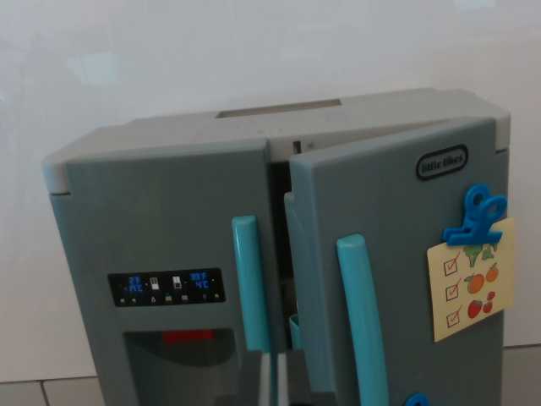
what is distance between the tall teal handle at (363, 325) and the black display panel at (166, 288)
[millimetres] 168
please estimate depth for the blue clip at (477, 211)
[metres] 0.38
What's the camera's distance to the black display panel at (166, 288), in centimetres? 42
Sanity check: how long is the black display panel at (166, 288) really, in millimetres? 93
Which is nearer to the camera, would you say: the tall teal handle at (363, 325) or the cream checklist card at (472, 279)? tall teal handle
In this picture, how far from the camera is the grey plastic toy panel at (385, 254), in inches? 14
